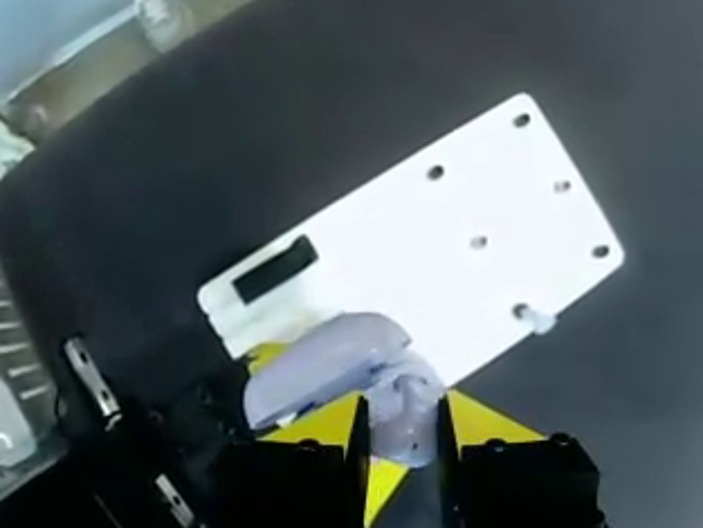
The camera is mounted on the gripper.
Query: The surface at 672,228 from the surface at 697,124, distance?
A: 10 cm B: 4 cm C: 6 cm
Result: A
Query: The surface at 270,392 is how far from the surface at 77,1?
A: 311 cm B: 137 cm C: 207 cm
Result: B
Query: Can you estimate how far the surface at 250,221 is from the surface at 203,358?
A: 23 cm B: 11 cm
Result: B
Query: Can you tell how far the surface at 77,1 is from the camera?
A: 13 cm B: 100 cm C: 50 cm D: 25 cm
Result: B
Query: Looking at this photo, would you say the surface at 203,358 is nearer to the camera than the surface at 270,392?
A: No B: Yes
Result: A
